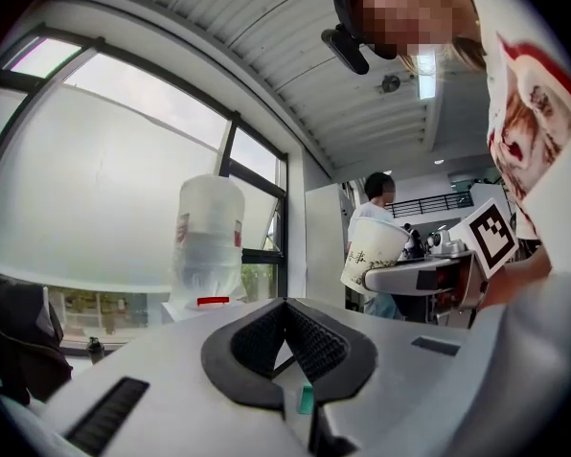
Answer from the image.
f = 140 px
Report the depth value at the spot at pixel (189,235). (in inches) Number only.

15.9

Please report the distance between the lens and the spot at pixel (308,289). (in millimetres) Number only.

1438

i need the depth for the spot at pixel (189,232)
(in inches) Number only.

16.0

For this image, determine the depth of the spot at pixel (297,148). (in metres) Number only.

1.903

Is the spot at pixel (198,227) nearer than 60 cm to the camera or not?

Yes

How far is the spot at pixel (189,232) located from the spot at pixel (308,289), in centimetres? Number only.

133.0

